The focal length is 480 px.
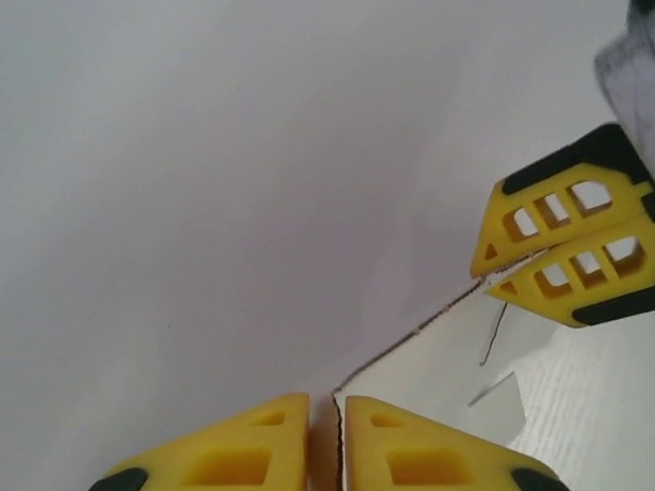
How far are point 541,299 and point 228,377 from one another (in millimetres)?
208

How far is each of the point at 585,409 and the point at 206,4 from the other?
1.377 ft

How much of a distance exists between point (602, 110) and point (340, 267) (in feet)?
0.85

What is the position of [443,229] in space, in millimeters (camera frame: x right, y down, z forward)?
(84, -12, 350)

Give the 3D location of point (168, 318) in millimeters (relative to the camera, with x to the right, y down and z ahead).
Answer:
(-104, 47, 316)

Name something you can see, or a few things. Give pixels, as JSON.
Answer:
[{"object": "box", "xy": [420, 368]}]

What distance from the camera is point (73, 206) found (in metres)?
0.34

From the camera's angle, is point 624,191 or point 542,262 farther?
point 542,262

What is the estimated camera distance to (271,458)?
0.07 m

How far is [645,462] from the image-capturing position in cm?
30.2

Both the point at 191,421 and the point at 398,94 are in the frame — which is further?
the point at 398,94

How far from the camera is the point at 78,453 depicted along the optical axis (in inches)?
11.27

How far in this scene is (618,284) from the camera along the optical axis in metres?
0.14

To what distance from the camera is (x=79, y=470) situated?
0.929 ft

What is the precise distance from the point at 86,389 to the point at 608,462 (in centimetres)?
32.8

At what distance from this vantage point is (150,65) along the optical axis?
14.91 inches

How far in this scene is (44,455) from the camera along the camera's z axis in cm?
28.4

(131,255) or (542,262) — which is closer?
(542,262)
